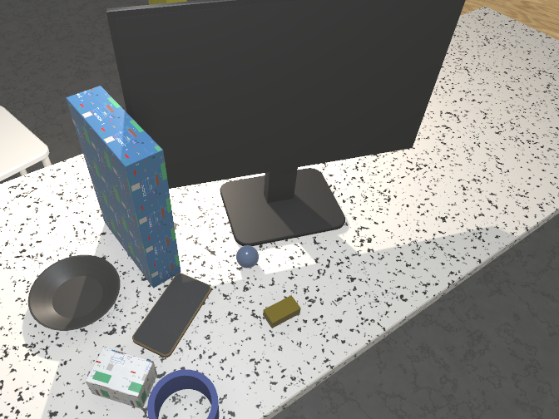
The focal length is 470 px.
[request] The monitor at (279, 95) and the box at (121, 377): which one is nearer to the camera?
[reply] the box
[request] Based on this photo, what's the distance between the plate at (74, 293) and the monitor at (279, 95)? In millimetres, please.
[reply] about 467 millimetres
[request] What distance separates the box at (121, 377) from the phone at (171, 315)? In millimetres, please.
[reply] about 135 millimetres
